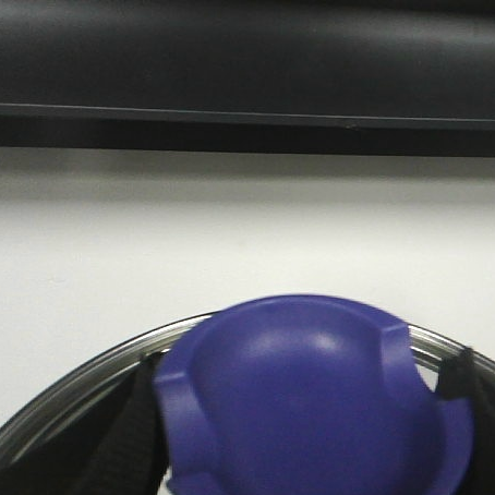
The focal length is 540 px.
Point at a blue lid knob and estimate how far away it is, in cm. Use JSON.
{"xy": [309, 393], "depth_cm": 11.5}
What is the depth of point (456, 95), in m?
0.332
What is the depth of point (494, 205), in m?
0.409
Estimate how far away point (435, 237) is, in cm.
40.9
